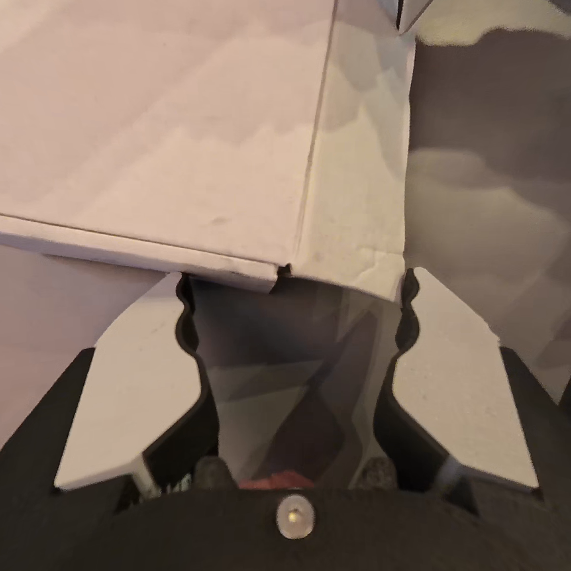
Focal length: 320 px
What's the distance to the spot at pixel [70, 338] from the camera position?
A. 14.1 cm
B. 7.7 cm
A. 14.1 cm
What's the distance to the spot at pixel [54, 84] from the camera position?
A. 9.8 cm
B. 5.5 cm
A. 9.8 cm
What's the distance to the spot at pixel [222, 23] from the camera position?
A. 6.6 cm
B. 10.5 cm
B. 10.5 cm
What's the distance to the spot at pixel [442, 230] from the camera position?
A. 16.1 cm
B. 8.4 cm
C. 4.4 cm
A. 16.1 cm
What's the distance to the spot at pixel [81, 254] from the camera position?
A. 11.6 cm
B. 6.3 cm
A. 11.6 cm
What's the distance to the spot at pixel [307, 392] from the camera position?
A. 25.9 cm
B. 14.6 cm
B. 14.6 cm
